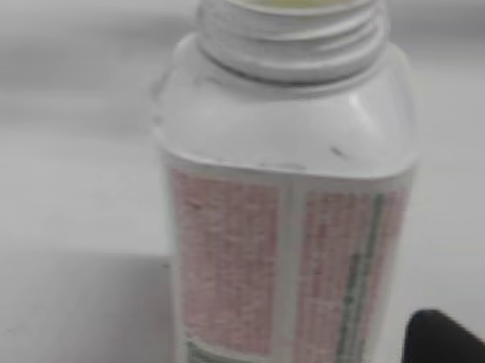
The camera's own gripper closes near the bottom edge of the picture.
The bottle, left of the hand or right of it? Answer: Right
What is the remaining forward travel for the fingers to reach the bottle, in centimetres? Answer: About 3.6 centimetres
